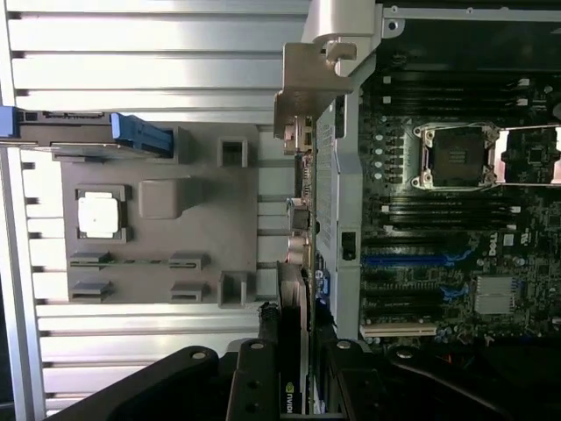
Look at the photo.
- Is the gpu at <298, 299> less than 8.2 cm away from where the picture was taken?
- no
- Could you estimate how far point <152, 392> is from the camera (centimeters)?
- Around 8.2 cm.
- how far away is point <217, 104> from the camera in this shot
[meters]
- About 0.386 m from the camera.
